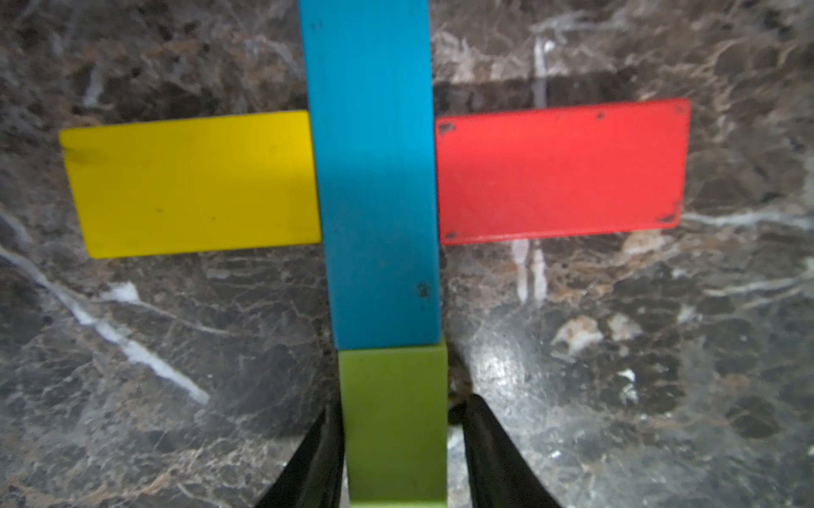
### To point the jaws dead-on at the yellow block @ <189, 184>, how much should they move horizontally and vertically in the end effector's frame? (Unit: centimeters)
left by 5.1 and up by 6.9

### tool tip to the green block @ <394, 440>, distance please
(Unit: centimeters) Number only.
1.4

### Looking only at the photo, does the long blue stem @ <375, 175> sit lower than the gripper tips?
no

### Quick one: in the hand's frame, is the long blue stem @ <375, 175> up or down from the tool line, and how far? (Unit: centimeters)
up by 7.1

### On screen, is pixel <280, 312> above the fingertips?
yes

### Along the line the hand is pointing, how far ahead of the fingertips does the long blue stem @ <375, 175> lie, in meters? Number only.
0.006

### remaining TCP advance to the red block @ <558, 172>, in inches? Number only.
0.3

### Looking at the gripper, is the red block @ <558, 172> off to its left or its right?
right

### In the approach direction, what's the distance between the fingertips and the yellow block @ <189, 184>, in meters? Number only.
0.006

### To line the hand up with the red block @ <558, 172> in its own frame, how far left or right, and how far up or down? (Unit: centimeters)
right by 3.8 and up by 7.2

